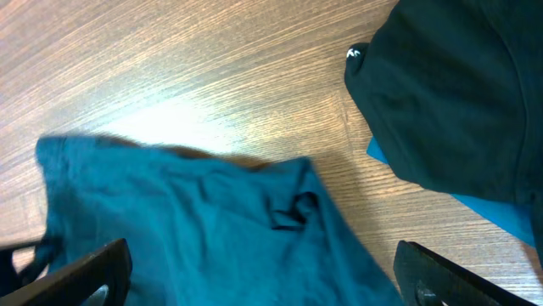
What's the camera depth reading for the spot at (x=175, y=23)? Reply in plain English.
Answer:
The depth is 0.302m.
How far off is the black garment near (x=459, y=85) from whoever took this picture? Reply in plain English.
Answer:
0.193m or so.
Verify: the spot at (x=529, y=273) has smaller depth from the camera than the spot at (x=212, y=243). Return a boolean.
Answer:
true
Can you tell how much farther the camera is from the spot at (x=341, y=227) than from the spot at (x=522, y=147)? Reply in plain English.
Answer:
I'd say 0.060m.
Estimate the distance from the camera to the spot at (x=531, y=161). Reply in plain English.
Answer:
I'd estimate 0.184m.
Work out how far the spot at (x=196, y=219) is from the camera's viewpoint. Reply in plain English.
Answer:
Looks like 0.299m.
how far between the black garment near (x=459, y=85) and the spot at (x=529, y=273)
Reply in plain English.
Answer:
About 0.149m, straight-line.
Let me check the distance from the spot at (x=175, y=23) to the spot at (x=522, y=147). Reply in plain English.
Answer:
approx 0.330m
